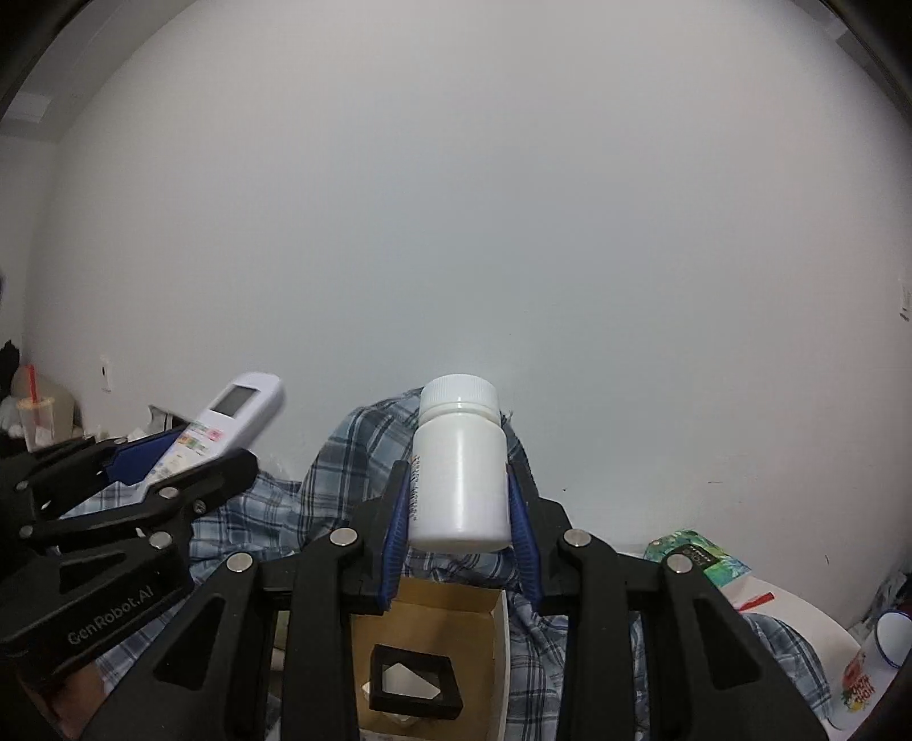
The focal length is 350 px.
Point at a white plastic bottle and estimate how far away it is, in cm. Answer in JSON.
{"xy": [460, 511], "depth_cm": 9.4}
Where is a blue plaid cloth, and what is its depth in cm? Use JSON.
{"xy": [273, 518], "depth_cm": 37.0}
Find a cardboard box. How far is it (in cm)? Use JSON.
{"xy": [454, 621], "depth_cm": 30.6}
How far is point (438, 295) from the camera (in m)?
0.446
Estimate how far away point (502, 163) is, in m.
0.405
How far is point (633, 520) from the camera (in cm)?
44.5
